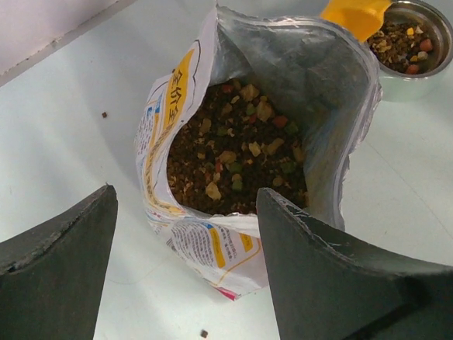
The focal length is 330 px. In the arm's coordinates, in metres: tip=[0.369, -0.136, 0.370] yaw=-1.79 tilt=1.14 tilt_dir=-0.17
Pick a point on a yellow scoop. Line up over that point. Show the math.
Yellow scoop: pixel (356, 8)
Spot straight below the gripper: (194, 209)
Error right in the picture ≈ 0.160 m
Error up in the picture ≈ 0.207 m
Picture right, in the arm's axes = (cos(yaw), sin(yaw)) = (cos(-1.79), sin(-1.79)) = (-0.217, -0.976)
Picture up, in the arm's axes = (-sin(yaw), cos(yaw)) = (0.976, -0.217)
Move = error right × picture right + error up × picture up = 0.160 × (-0.217, -0.976) + 0.207 × (0.976, -0.217) = (0.167, -0.201) m
Target = tip + move = (0.369, -0.136) + (0.167, -0.201) = (0.536, -0.337) m
Length of the move = √(0.167² + (-0.201)²) = 0.261 m
Already lined up (within 0.02 m)? 0.261 ≥ 0.02, so no
